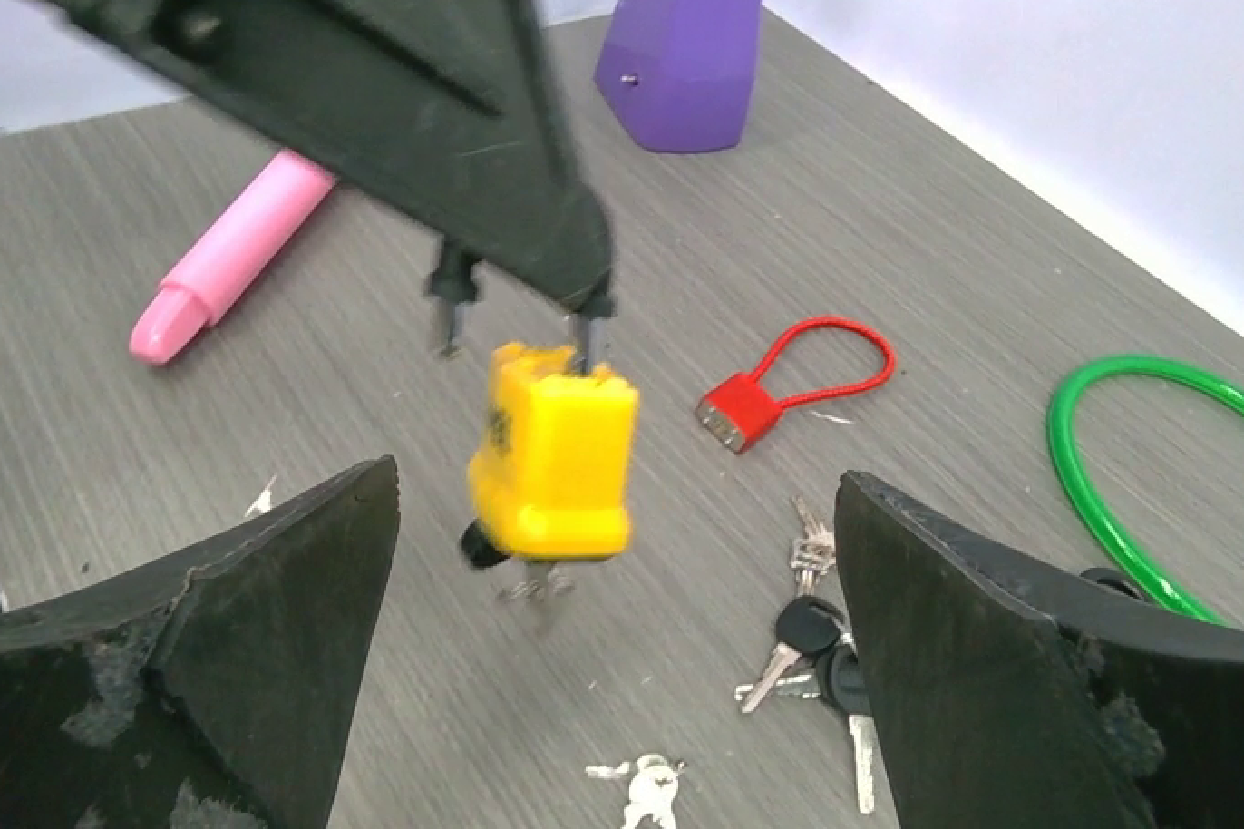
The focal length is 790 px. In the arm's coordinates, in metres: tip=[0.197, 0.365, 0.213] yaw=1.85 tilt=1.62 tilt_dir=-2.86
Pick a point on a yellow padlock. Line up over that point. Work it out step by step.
Yellow padlock: at (552, 458)
Spot straight below the gripper: (598, 519)
Error right in the picture ≈ -0.011 m
Error up in the picture ≈ 0.005 m
Picture right, in the arm's axes = (cos(yaw), sin(yaw)) = (cos(1.85), sin(1.85)) = (-0.276, 0.961)
Picture up, in the arm's axes = (-sin(yaw), cos(yaw)) = (-0.961, -0.276)
Move = error right * picture right + error up * picture up = -0.011 * (-0.276, 0.961) + 0.005 * (-0.961, -0.276) = (-0.002, -0.012) m
Target = tip + move = (0.197, 0.365) + (-0.002, -0.012) = (0.195, 0.353) m
Length of the move = sqrt((-0.002)^2 + (-0.012)^2) = 0.012 m
Lined up already (within 0.02 m)? 0.012 < 0.02, so yes
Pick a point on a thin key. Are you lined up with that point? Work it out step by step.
Thin key: at (807, 628)
Spot straight below the gripper: (598, 519)
Error right in the picture ≈ 0.112 m
Error up in the picture ≈ 0.067 m, ignoring height (the point only appears below the landing spot because of the viewpoint)
Picture right, in the arm's axes = (cos(yaw), sin(yaw)) = (cos(1.85), sin(1.85)) = (-0.276, 0.961)
Picture up, in the arm's axes = (-sin(yaw), cos(yaw)) = (-0.961, -0.276)
Move = error right * picture right + error up * picture up = 0.112 * (-0.276, 0.961) + 0.067 * (-0.961, -0.276) = (-0.095, 0.089) m
Target = tip + move = (0.197, 0.365) + (-0.095, 0.089) = (0.102, 0.454) m
Length of the move = sqrt((-0.095)^2 + 0.089^2) = 0.130 m
Lined up (within 0.02 m)? 0.130 >= 0.02, so no
